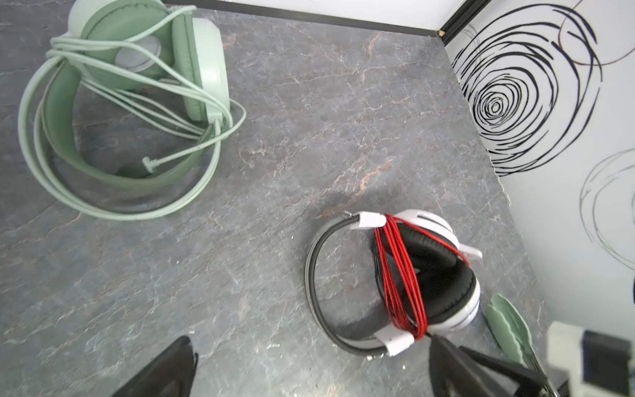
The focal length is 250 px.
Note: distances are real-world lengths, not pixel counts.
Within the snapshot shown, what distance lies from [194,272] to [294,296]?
0.122 m

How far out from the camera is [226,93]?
277 millimetres

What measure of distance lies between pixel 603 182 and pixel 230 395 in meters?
0.666

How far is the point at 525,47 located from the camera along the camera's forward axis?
52.8cm

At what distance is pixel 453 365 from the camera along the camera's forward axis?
3.13 inches

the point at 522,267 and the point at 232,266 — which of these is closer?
the point at 232,266

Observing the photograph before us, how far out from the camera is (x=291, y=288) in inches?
12.63

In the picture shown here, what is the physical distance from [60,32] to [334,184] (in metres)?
0.379

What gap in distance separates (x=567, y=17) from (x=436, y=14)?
0.767 ft

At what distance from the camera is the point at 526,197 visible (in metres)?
0.562

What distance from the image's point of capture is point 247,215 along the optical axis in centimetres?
32.4

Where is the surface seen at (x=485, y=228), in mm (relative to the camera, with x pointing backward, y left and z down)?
(-493, -321, 55)

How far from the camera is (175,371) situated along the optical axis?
8.0 cm

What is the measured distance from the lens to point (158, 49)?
0.819ft

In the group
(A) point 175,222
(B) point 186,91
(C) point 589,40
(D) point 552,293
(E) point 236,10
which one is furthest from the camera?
(D) point 552,293

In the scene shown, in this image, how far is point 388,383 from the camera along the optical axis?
0.336 meters

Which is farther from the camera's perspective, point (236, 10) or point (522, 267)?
point (522, 267)

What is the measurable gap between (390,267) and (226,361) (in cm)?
23.9

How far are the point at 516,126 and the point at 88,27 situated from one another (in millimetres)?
721

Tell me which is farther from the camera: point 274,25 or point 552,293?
point 552,293

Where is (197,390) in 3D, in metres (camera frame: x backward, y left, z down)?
(-0.256, 0.124, 0.186)

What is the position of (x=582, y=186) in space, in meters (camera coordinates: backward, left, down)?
(-0.482, -0.492, -0.021)

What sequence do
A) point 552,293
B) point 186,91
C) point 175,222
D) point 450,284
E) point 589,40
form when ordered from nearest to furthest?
point 186,91, point 175,222, point 450,284, point 589,40, point 552,293
